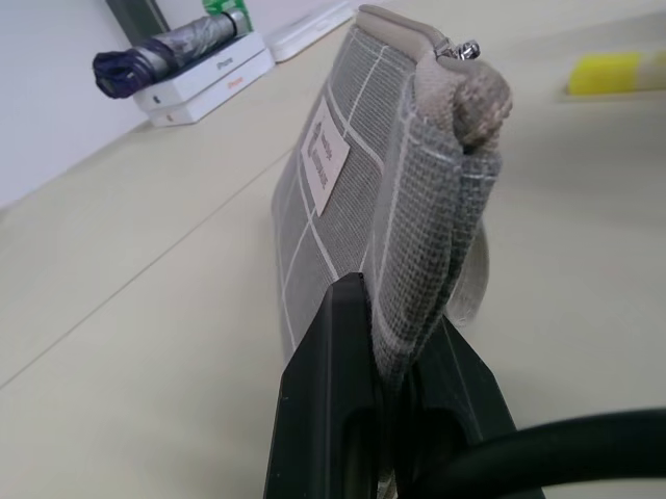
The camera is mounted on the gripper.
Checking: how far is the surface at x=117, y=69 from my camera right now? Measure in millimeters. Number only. 468
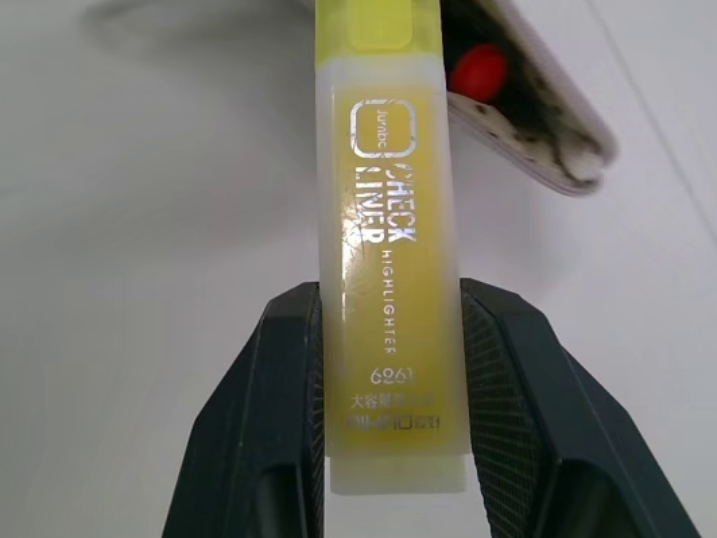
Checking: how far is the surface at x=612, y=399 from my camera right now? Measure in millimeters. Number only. 66
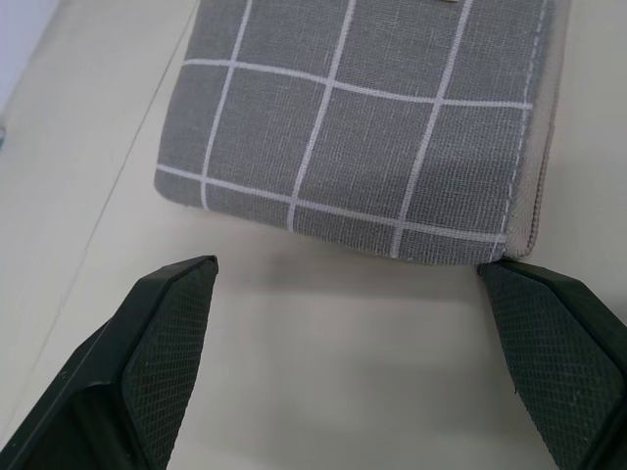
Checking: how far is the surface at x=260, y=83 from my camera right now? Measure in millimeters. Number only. 113
